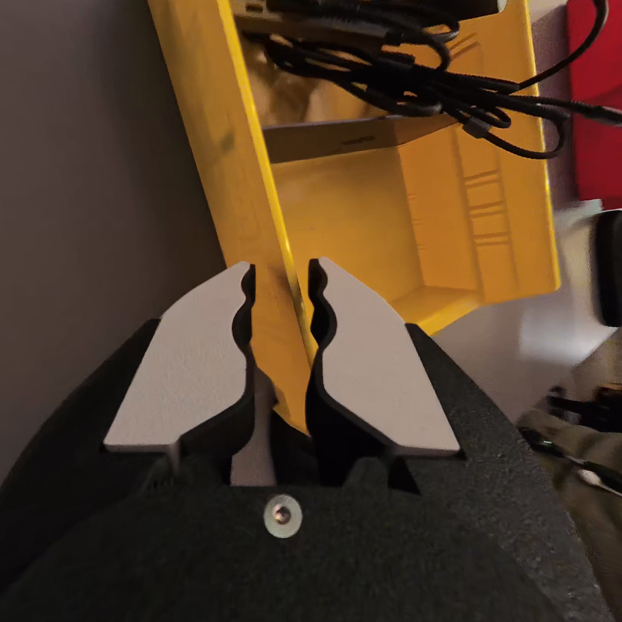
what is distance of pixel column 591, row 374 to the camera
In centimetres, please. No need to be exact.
239 centimetres from the camera.
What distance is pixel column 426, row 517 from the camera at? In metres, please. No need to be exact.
Around 0.05 metres.
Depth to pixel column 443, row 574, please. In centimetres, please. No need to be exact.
Maybe 5 centimetres.
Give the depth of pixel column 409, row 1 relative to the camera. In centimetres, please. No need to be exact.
The camera is 17 centimetres from pixel column 409, row 1.
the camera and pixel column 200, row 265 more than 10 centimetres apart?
yes
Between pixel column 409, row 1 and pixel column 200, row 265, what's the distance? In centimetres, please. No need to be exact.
Roughly 19 centimetres.
